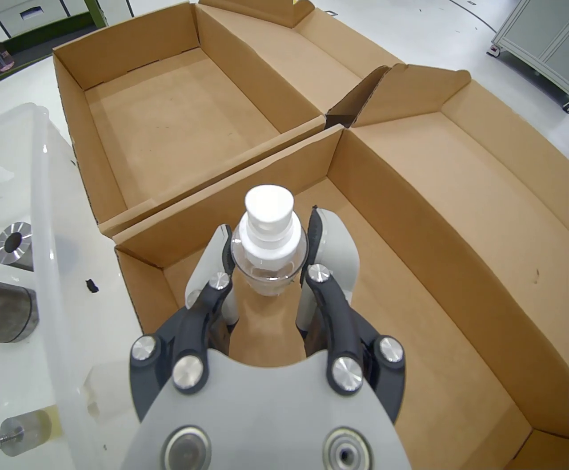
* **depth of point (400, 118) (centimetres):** 22.6
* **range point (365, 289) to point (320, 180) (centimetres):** 12.5
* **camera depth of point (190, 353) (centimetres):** 6.1
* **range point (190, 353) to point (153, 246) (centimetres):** 13.1
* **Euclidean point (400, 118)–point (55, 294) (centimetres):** 31.7
